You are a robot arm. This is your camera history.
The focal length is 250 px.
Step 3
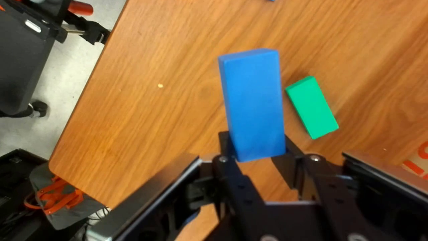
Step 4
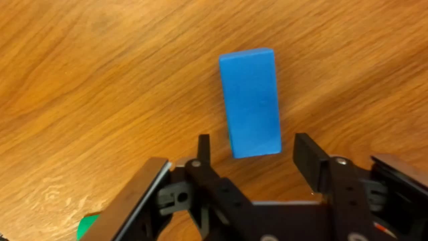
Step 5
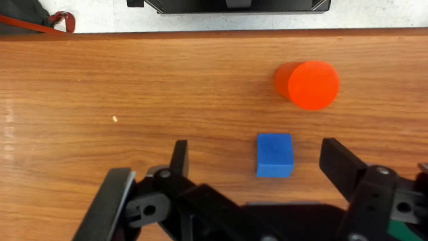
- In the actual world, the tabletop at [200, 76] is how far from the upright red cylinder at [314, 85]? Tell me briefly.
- About 101 millimeters, straight-line.
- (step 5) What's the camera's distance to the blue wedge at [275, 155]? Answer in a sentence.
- It's about 205 millimeters away.
